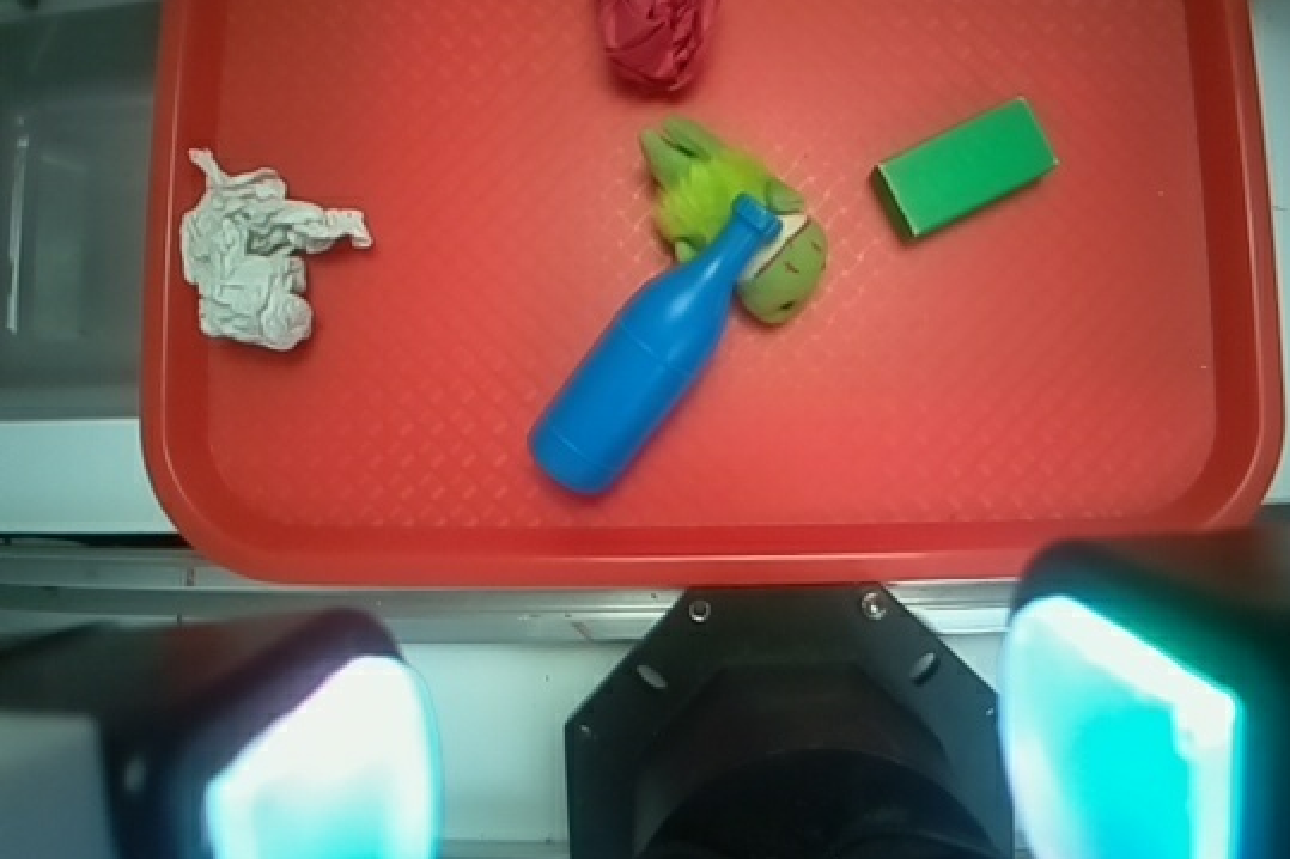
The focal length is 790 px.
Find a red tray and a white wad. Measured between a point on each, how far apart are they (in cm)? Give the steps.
Red tray: pixel (216, 489), depth ~ 27.0 cm
White wad: pixel (250, 252), depth ~ 26.5 cm
Offset across the image ~ 8.4 cm
Depth offset = 27.0 - 26.5 = 0.5 cm
Straight-line distance = sqrt(offset across the image**2 + depth offset**2) = sqrt(8.4**2 + 0.5**2) = 8.4 cm
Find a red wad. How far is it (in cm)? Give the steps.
Position in the image: (656, 10)
Opposite edges: (597, 10), (711, 23)
Size in the image = sqrt((711 - 597)**2 + (23 - 10)**2) = 115 px
Real size ~ 3.8 cm
Distance = focal length * real size / size in the image = 790 * 3.8 / 115 = 26.1 cm
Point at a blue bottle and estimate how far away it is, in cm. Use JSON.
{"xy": [642, 372], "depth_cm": 24.7}
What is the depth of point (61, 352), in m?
0.28
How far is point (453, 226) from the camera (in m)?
0.28
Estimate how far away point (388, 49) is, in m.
0.29
